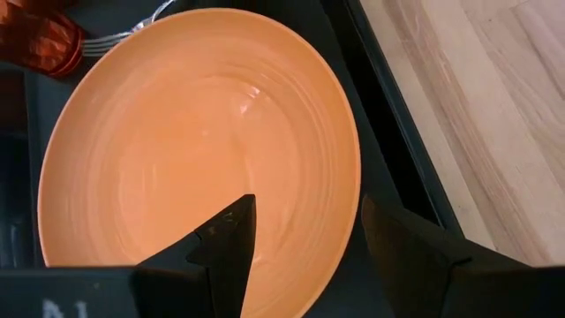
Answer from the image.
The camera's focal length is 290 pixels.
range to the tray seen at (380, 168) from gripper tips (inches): 3.9
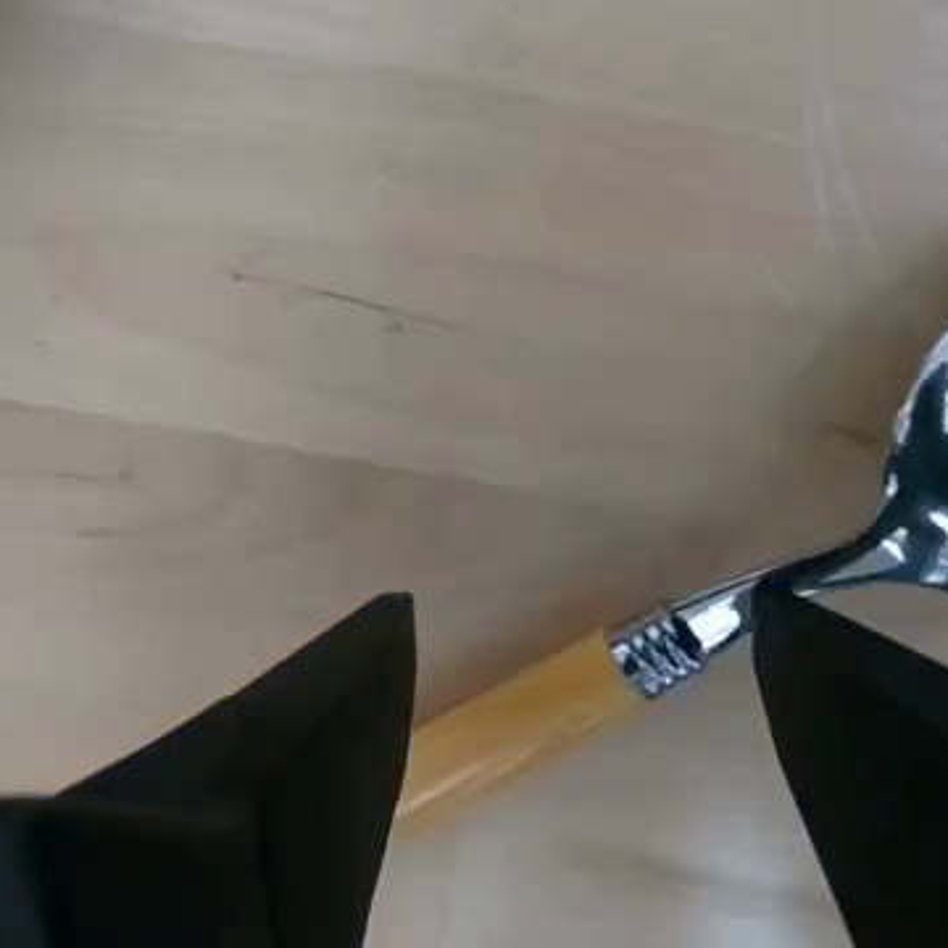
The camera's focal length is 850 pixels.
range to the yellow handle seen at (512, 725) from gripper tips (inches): 0.8
